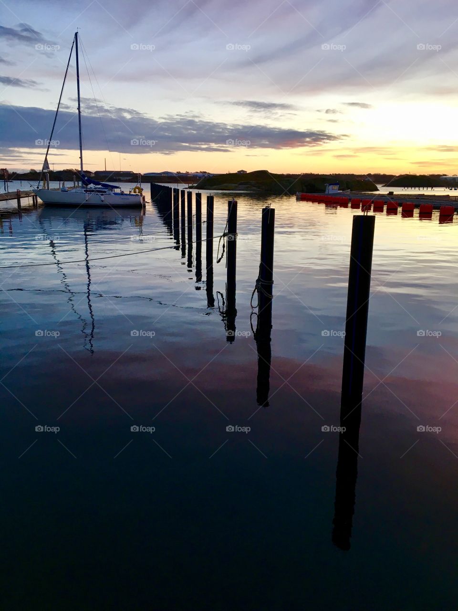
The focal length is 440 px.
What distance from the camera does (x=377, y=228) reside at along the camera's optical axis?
4006cm

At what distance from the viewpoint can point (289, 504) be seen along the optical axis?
5762 millimetres

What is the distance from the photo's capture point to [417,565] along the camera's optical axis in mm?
4855

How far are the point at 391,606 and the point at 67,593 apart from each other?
3281mm

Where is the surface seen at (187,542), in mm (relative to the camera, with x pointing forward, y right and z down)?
(5125, -476, 2729)

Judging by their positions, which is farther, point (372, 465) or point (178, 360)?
point (178, 360)

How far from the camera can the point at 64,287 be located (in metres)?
17.4

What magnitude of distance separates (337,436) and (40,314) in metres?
10.1

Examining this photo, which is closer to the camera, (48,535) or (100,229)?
(48,535)

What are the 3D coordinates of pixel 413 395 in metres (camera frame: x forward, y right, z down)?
(8.58, 3.56, 1.74)

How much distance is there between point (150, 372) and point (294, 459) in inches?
159

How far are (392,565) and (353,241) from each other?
4531 millimetres

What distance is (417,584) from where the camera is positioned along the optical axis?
466 cm

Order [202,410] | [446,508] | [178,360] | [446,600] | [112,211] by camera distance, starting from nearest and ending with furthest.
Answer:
[446,600] → [446,508] → [202,410] → [178,360] → [112,211]

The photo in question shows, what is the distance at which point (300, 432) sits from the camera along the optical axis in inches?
289

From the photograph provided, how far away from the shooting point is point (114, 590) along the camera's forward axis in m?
4.57

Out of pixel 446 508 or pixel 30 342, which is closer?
pixel 446 508

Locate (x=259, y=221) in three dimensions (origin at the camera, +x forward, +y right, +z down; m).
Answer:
(48.12, 3.28, -9.06)

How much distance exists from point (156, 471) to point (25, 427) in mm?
2591

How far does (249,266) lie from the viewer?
23125mm

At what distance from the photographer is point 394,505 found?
5.73 m

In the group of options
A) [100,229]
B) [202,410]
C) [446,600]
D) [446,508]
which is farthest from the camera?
[100,229]

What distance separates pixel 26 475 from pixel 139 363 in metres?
4.05
